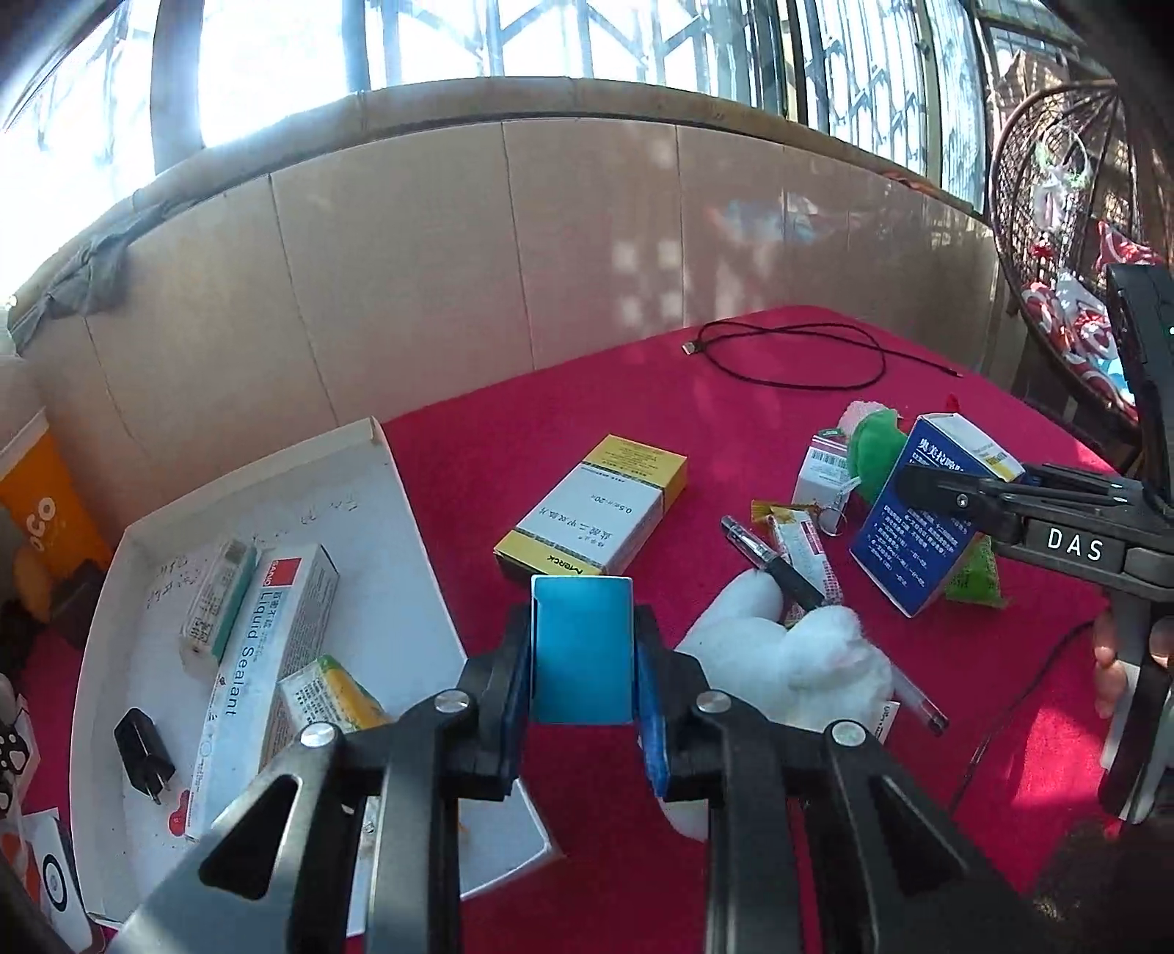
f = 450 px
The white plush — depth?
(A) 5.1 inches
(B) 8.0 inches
(A) 5.1 inches
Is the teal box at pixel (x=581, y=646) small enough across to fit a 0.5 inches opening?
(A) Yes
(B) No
(B) No
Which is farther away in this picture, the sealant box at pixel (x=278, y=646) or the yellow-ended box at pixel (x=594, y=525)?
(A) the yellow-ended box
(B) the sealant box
(A) the yellow-ended box
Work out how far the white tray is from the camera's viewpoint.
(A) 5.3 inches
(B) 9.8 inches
(B) 9.8 inches
